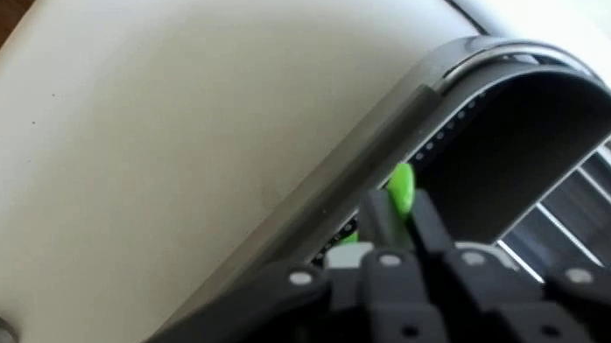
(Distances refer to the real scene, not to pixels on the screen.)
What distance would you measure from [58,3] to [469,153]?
0.261 m

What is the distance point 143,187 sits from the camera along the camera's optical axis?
0.420 m

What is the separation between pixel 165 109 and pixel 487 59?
0.693ft

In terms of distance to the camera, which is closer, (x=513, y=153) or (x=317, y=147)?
(x=513, y=153)

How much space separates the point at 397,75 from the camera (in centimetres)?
40.6

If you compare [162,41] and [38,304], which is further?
[38,304]

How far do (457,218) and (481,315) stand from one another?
191 mm

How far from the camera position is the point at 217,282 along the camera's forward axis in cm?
34.4

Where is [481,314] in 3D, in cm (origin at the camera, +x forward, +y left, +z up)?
(10.9, -2.9, -2.4)

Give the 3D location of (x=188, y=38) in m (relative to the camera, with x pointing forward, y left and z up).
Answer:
(0.395, 0.073, 0.083)

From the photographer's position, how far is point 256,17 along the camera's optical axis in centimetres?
39.3

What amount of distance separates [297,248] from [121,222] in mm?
190

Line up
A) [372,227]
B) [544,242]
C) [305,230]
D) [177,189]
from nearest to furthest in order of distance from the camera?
1. [372,227]
2. [305,230]
3. [544,242]
4. [177,189]

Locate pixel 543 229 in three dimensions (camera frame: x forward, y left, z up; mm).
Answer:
(392, -142, -35)

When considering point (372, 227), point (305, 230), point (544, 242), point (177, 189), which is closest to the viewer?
point (372, 227)

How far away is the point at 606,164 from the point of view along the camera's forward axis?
0.379m

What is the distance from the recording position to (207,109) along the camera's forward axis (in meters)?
0.408

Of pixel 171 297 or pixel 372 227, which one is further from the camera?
pixel 171 297

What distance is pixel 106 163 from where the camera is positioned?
415 millimetres

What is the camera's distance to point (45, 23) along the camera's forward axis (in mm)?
392

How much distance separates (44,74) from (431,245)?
13.10 inches

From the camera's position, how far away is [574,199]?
38.7 centimetres

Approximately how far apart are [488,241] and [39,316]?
321mm
